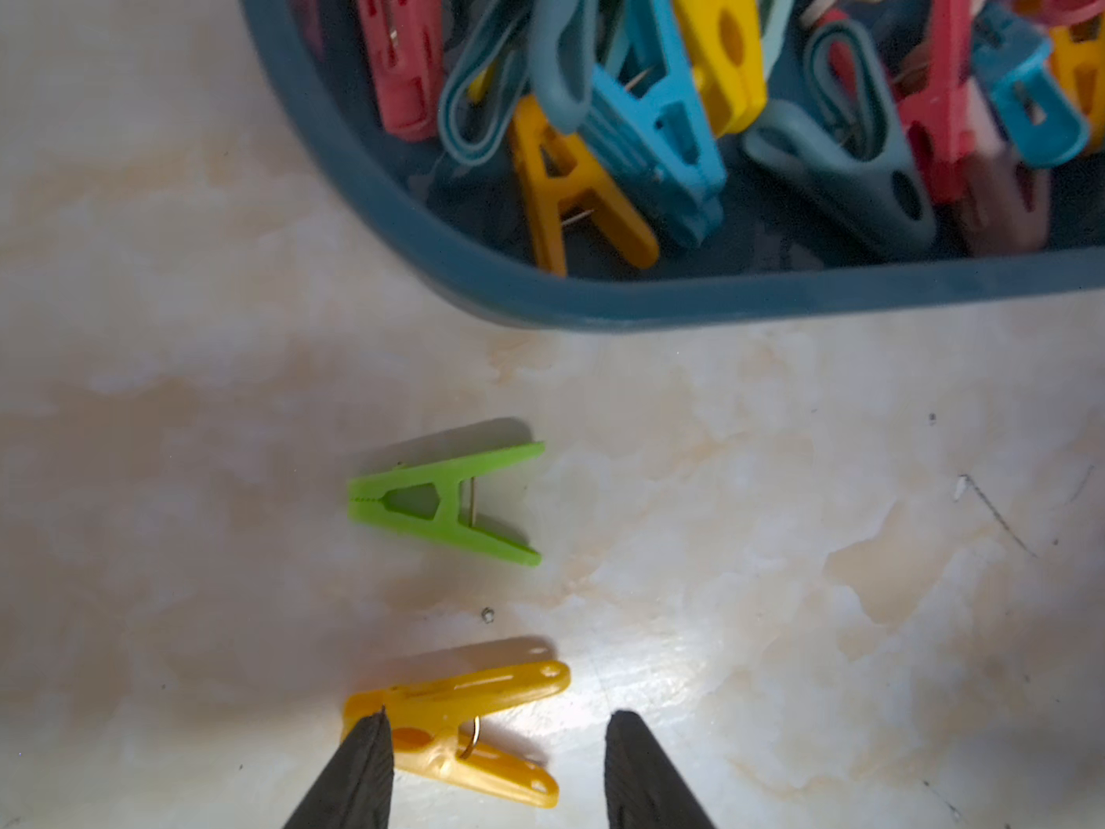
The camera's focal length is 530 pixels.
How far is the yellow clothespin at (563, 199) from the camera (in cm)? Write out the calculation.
Physical size ≈ 2.2 cm
Edge pixels: (529, 227), (603, 169)
Apparent size = √((603 - 529)² + (227 - 169)²) = 94 px
Distance = focal length × physical size / apparent size = 530 × 2.2 / 94 = 12.4 cm
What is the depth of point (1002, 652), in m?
0.157
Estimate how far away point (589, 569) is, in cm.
13.9
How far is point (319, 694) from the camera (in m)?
0.129
